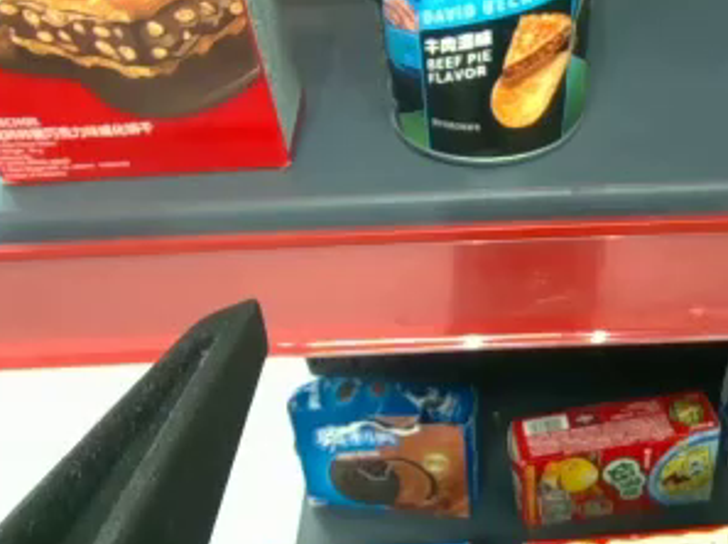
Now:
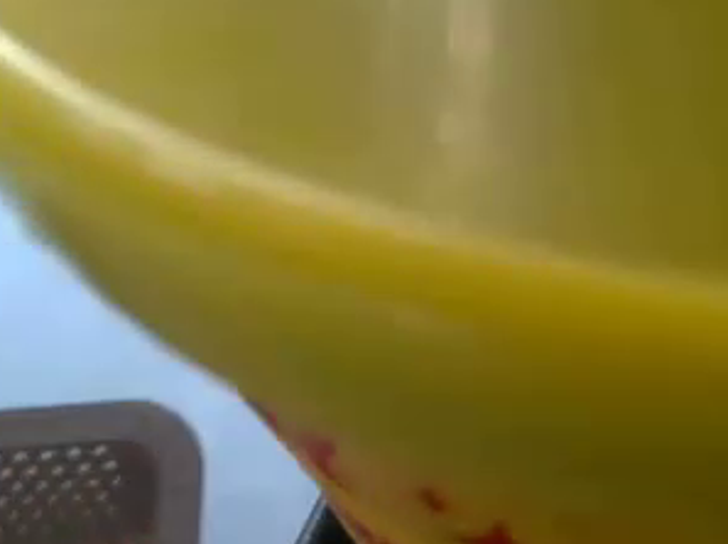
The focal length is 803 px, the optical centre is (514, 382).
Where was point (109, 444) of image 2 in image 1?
out of view
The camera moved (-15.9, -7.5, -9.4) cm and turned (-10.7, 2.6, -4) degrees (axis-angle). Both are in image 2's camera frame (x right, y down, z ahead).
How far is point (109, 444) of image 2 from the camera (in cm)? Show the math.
Match in image 1: out of view, so can't triangulate
Depth ≈ 32.8 cm
